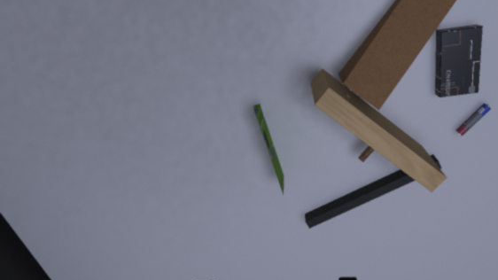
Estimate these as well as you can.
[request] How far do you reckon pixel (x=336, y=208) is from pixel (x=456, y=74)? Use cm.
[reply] 21.0
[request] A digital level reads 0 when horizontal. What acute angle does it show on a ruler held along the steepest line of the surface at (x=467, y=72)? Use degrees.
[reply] 0
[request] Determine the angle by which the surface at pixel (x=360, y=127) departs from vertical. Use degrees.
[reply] 90
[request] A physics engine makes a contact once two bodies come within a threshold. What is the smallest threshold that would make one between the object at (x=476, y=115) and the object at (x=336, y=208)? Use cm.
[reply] 3.8
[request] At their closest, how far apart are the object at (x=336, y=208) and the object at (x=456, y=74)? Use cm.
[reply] 7.7
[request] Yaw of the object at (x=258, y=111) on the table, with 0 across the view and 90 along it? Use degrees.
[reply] 71
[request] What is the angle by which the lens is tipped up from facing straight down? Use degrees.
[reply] 23
